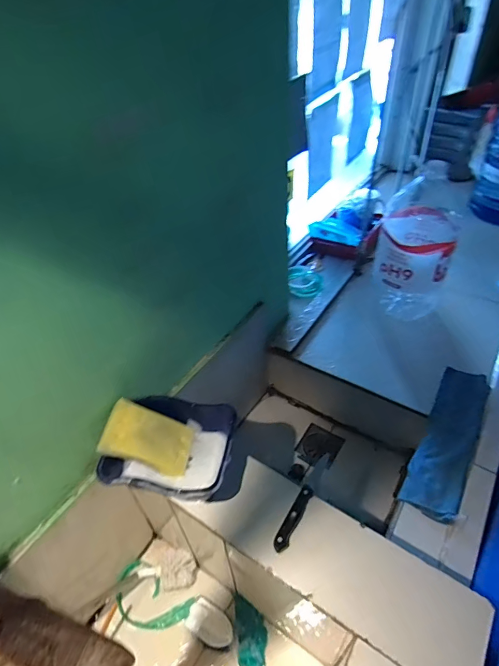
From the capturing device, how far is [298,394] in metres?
1.208

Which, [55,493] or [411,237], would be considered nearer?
[55,493]

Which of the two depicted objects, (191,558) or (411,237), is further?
(411,237)

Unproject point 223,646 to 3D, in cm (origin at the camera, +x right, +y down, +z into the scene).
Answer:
(-5.3, 63.8, 80.3)

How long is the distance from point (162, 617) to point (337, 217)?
135.0cm

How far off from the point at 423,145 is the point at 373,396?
1.221m

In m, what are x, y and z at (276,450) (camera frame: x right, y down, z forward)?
(0.076, 0.331, 1.109)

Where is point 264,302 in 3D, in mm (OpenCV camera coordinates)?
(41, -85, 1087)

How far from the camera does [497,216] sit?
63.14 inches

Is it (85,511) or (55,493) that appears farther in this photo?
(85,511)

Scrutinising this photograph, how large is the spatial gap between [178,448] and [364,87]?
58.39 inches

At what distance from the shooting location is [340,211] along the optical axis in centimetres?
151.7

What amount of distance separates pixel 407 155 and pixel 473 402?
4.239 ft

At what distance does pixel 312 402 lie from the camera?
1188 mm

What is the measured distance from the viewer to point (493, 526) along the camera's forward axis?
71.8 cm

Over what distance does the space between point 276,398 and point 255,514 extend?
0.613m

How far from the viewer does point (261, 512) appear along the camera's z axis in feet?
2.114

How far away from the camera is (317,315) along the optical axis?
1.200 m

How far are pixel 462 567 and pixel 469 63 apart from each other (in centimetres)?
262.2

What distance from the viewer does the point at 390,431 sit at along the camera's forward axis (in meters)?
1.056

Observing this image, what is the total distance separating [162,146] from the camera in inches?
32.91

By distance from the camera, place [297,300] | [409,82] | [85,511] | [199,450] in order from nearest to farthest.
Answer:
[199,450], [85,511], [297,300], [409,82]

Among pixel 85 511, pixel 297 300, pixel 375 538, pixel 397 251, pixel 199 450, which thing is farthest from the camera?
pixel 297 300
